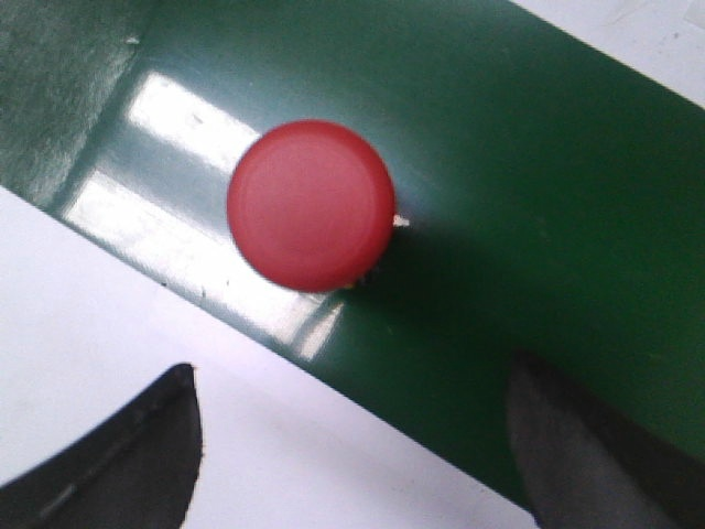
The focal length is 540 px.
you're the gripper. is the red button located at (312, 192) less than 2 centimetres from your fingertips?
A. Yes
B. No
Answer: B
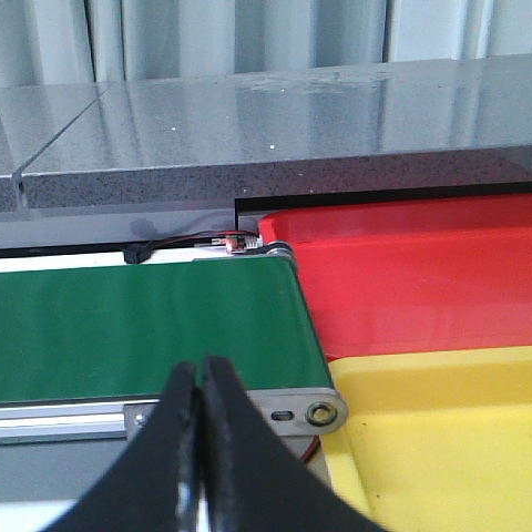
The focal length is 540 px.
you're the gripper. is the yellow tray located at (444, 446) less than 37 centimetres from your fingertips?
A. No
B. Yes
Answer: B
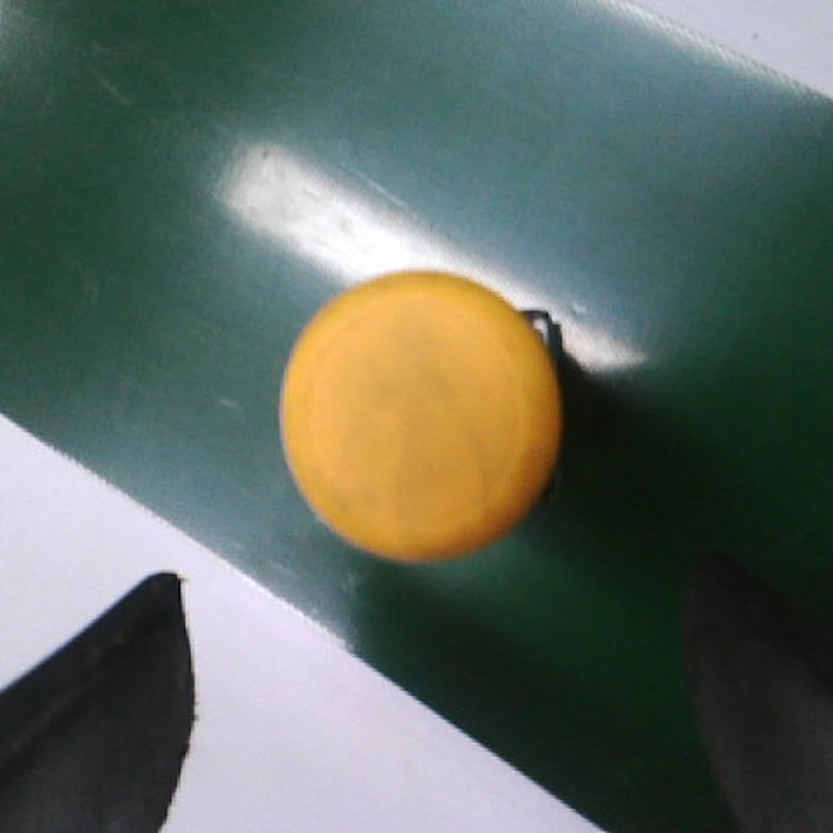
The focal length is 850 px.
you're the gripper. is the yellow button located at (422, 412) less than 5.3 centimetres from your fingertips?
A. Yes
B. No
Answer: A
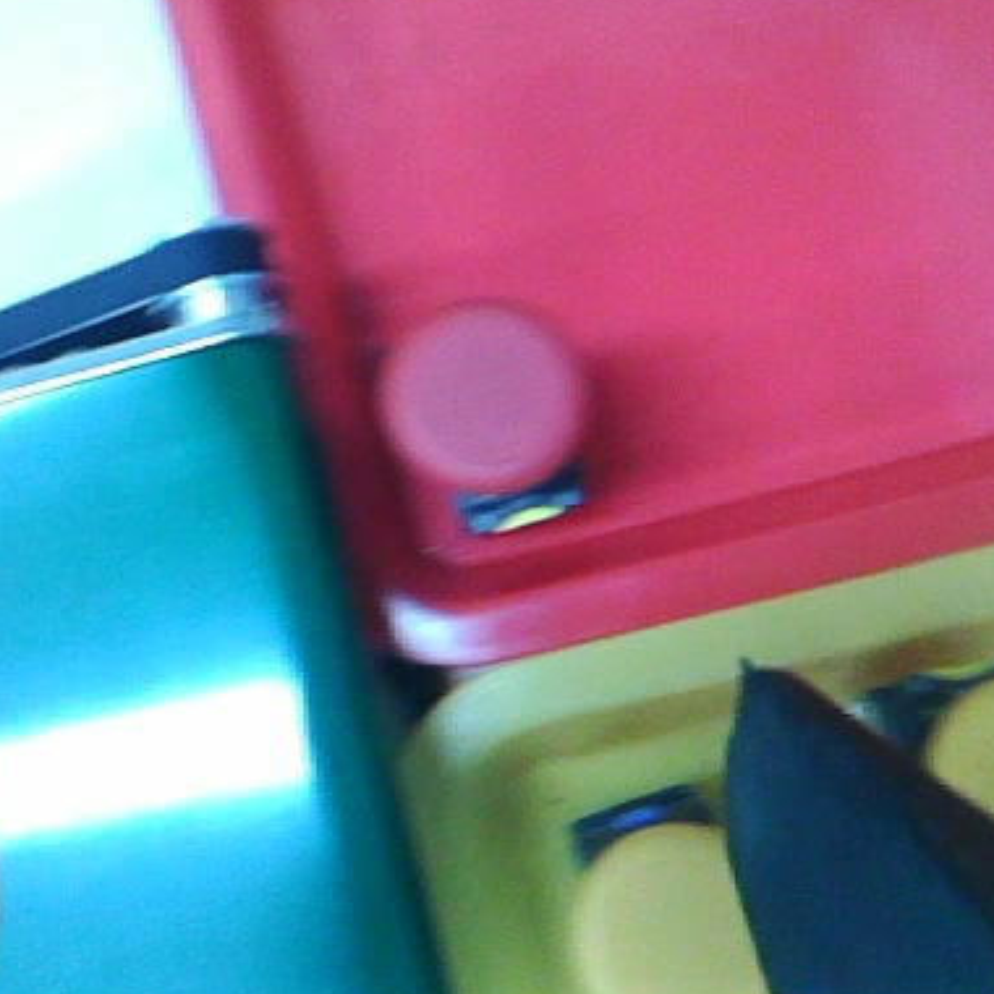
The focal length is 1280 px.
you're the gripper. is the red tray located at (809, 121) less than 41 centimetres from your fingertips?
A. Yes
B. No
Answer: A
